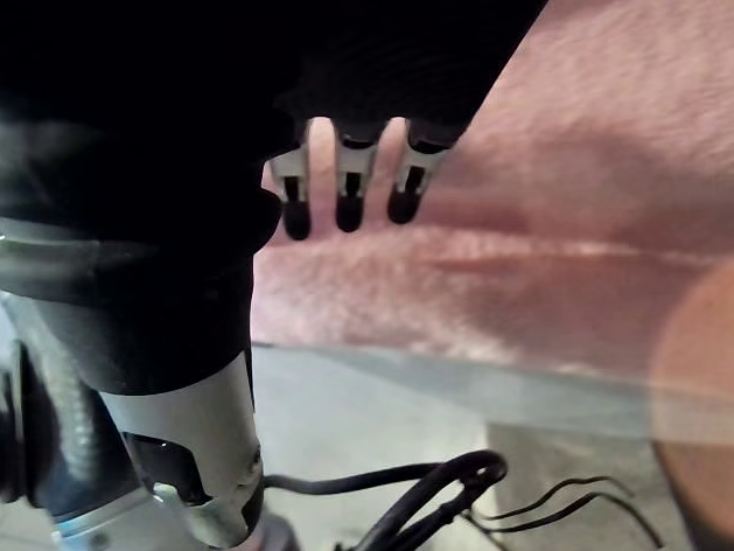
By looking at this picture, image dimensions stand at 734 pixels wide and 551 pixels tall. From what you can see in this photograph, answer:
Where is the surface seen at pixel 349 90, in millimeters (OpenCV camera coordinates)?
(-3, -34, 65)

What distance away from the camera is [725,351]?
271 mm

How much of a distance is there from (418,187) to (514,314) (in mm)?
173

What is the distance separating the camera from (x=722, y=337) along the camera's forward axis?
0.268 meters

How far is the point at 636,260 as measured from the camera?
0.864 feet

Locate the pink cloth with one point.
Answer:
(554, 229)

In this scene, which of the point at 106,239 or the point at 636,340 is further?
the point at 636,340

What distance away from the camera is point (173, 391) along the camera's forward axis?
0.281 feet

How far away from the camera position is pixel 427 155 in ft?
0.470

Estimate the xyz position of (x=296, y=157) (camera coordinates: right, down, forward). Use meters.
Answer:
(-0.031, -0.052, 0.154)

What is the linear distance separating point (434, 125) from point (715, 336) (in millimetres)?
321

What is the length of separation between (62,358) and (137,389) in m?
0.115

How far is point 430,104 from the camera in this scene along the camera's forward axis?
0.237 feet

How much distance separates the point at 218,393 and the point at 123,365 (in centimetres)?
3.8

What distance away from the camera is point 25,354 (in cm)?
16.1

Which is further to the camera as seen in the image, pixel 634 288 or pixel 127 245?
pixel 634 288

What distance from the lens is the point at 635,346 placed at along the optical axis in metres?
0.281

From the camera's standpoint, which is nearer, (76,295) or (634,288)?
(76,295)
